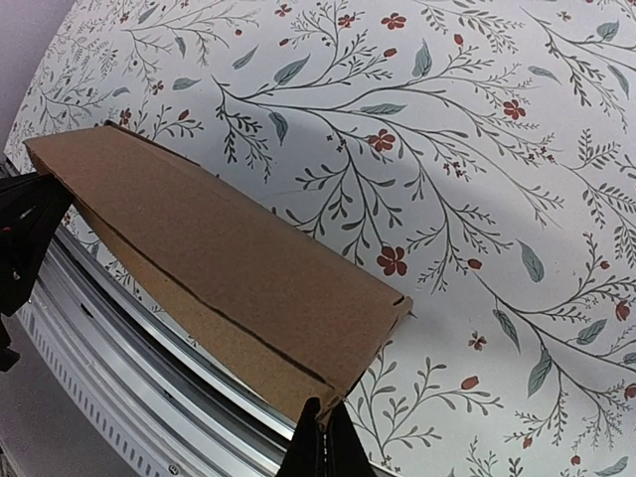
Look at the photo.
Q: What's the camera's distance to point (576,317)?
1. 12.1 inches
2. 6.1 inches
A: 2
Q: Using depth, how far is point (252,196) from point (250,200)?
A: 0.4 inches
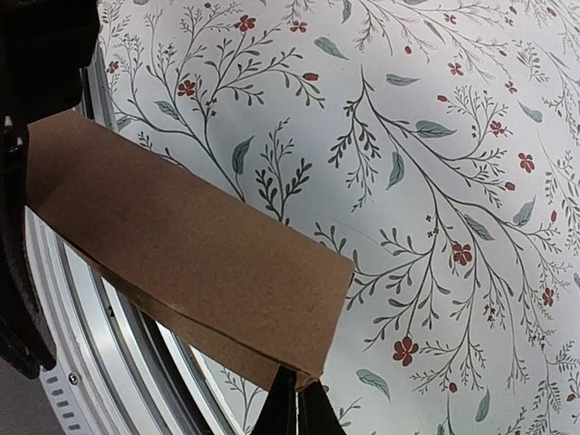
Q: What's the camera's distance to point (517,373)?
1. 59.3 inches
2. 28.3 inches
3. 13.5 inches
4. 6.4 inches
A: 4
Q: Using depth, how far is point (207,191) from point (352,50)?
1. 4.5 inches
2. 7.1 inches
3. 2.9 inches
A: 2
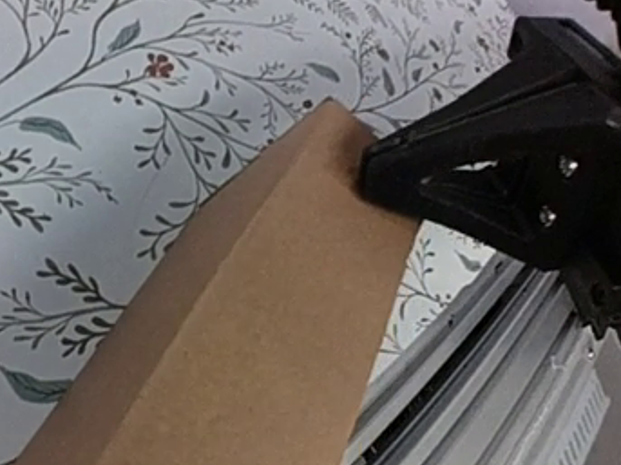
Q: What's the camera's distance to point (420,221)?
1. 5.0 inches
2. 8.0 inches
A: 2
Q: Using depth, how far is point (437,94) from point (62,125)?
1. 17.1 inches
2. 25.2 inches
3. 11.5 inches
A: 3
